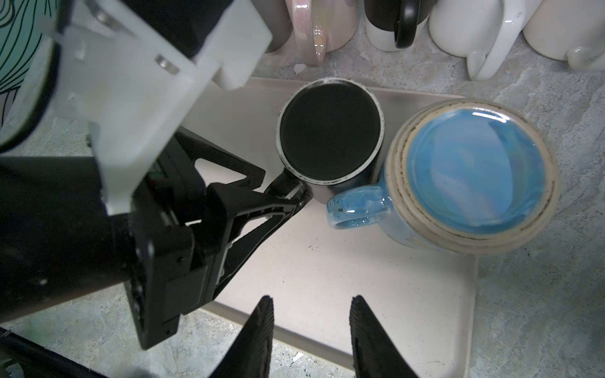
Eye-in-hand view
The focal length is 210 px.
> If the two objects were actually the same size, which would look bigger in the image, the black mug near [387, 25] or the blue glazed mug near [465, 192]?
the blue glazed mug
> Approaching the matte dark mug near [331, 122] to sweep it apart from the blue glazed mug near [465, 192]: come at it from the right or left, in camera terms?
right
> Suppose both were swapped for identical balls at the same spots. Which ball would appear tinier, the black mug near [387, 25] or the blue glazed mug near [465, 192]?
the black mug
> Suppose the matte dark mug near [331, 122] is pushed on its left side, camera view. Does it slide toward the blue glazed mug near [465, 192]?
yes
